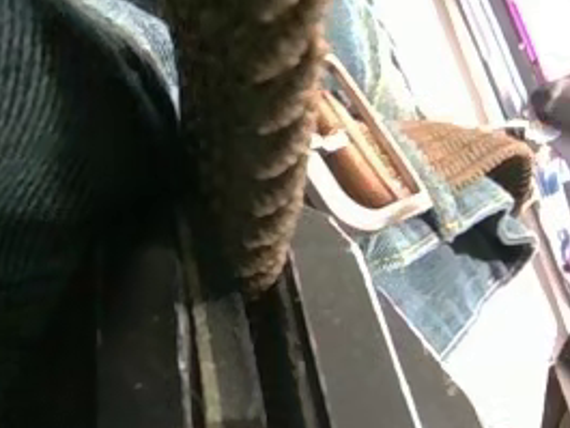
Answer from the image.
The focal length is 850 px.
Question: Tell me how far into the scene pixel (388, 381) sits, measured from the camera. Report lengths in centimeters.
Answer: Depth: 6.6 centimeters.

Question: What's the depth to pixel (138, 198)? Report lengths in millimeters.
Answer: Looks like 82 millimeters.

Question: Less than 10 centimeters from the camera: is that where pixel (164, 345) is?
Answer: Yes

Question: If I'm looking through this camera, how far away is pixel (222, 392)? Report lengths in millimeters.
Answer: Around 63 millimeters.

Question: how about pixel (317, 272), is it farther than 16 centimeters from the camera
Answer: No

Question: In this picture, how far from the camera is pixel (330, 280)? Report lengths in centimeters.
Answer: I'd say 7.3 centimeters.

